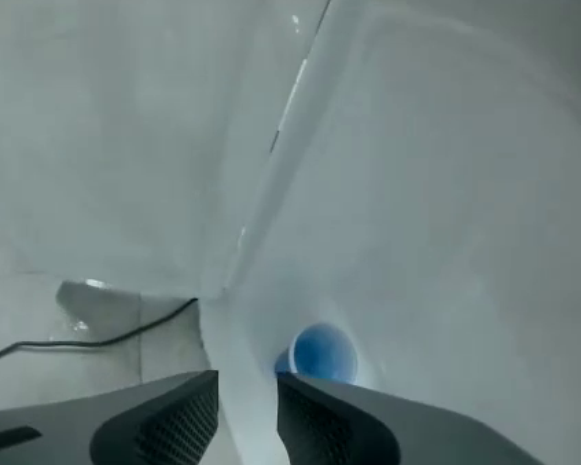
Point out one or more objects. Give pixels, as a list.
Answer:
- cable (46,345)
- cup (324,354)

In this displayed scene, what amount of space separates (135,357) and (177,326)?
3.26 inches

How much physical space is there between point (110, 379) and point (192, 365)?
12.7 cm

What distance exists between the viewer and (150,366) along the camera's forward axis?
21.7 centimetres

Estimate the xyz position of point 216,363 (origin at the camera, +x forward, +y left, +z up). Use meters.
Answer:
(0.237, 0.099, -0.181)

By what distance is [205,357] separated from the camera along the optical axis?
267 mm

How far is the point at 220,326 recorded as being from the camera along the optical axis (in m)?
0.27

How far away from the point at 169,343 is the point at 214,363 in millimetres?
86

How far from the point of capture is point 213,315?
0.28m

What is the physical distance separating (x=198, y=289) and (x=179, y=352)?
10.8cm

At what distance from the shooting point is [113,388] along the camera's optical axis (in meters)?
0.17

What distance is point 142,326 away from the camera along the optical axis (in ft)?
0.82

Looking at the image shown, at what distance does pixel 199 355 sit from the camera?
265 mm

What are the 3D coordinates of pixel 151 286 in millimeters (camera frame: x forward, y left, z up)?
(250, 199, -74)

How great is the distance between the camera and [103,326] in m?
0.22
